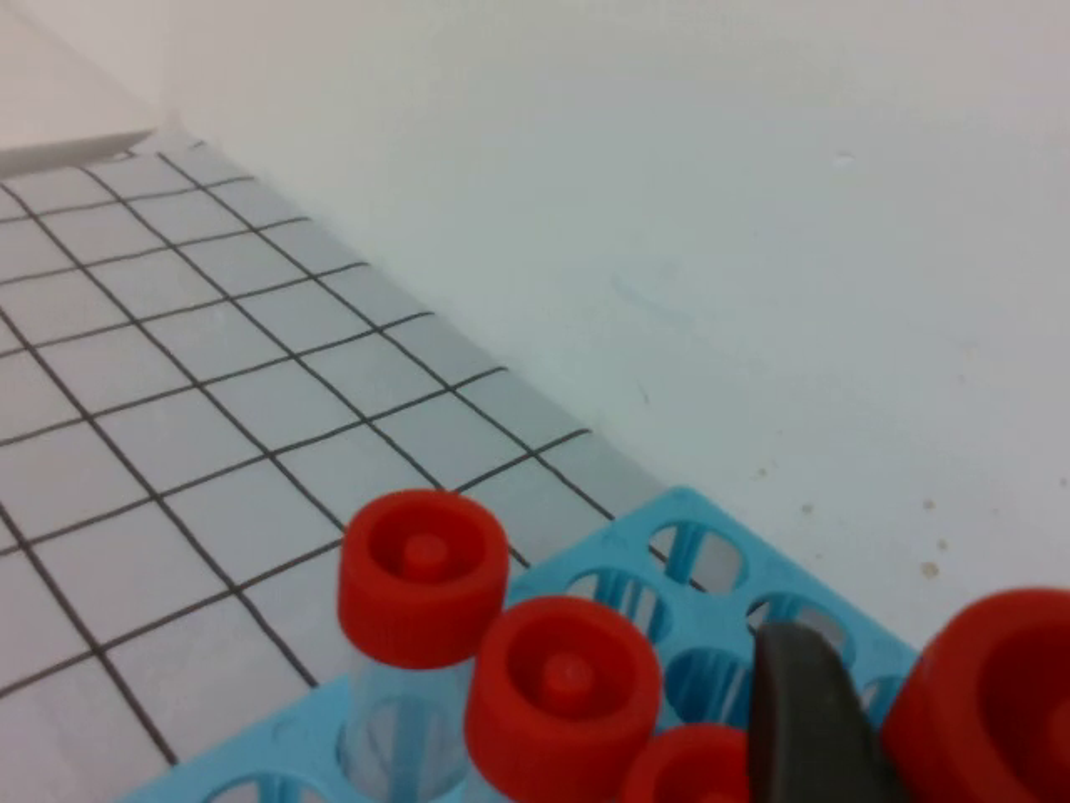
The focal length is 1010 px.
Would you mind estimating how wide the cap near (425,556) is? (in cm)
3 centimeters
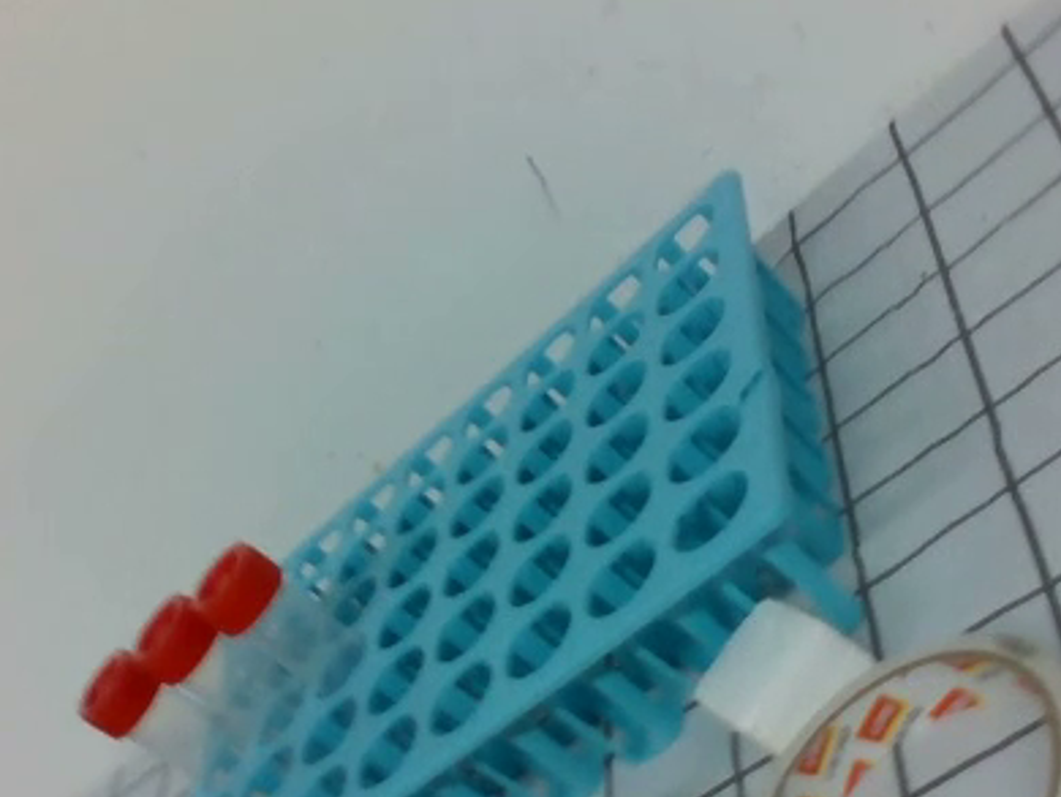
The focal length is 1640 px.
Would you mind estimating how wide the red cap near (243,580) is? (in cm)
3 centimeters
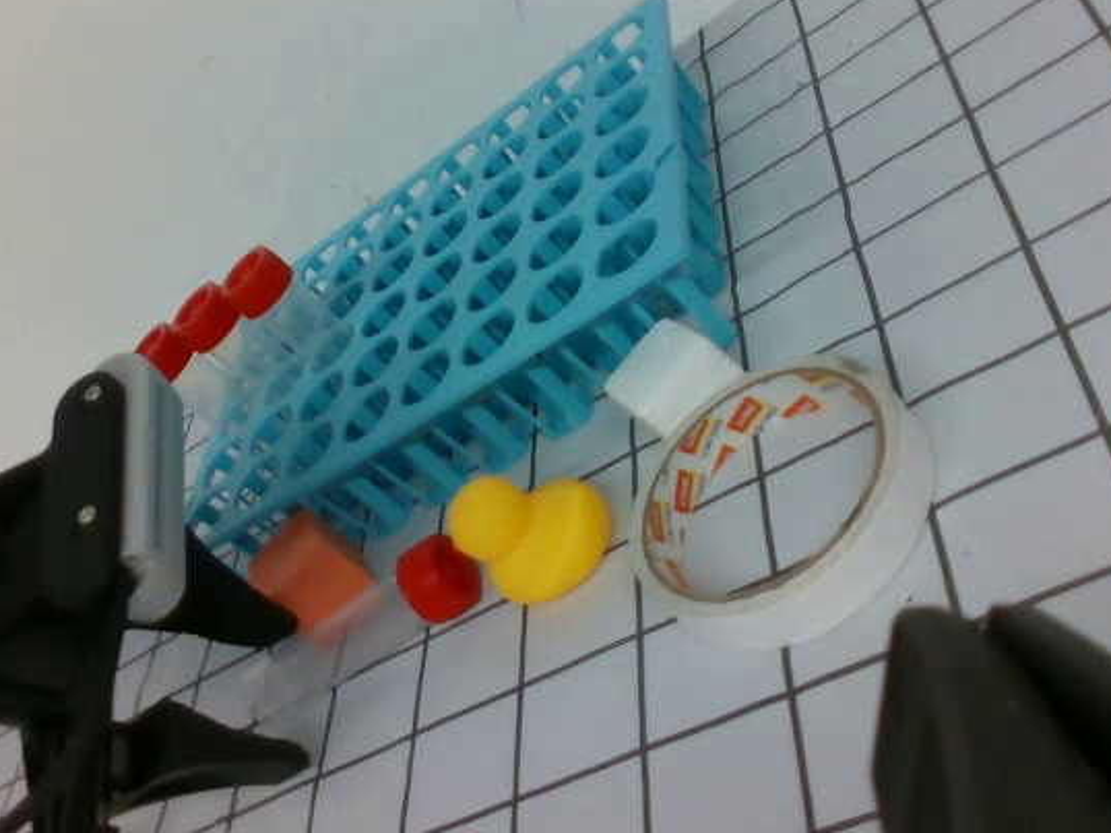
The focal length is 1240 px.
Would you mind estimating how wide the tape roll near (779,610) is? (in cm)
9 centimeters
